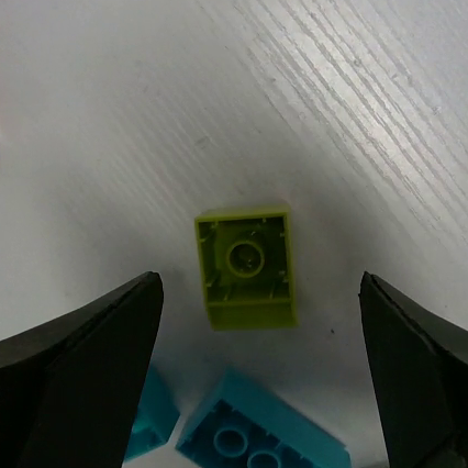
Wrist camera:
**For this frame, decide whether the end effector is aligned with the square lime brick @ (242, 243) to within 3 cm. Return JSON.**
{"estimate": true}

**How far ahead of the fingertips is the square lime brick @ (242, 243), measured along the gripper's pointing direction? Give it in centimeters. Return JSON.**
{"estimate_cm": 0.7}

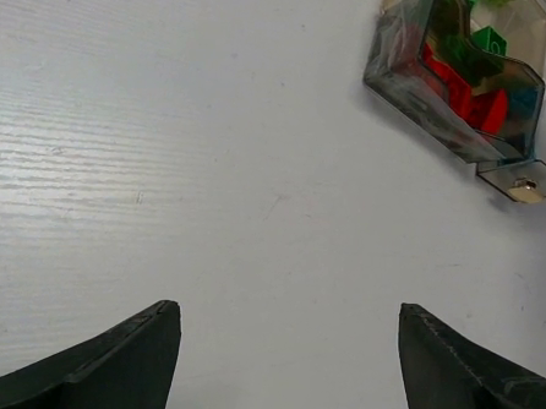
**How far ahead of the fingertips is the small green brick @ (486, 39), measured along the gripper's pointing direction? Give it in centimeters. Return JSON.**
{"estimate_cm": 35.9}

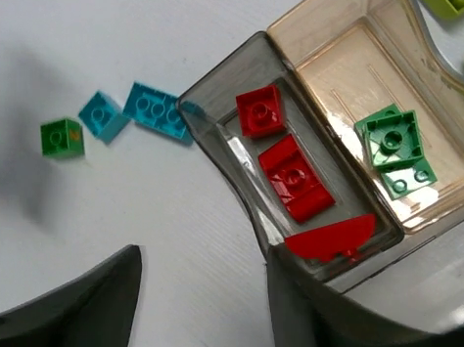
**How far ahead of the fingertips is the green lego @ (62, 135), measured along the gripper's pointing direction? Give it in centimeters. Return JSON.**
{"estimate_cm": 19.8}

